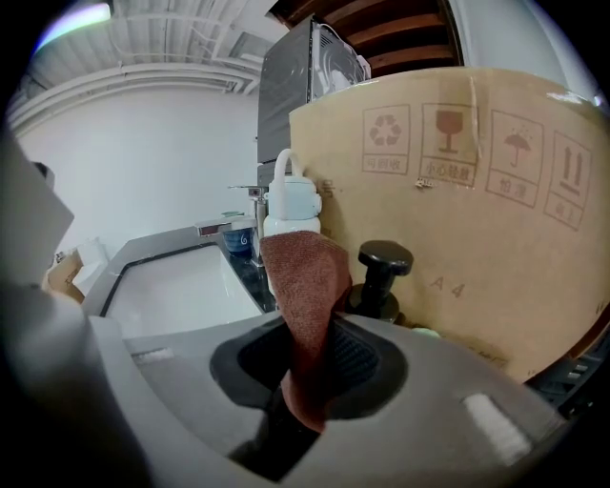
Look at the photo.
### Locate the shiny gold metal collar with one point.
This photo doesn't show any shiny gold metal collar.

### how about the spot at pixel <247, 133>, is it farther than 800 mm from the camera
Yes

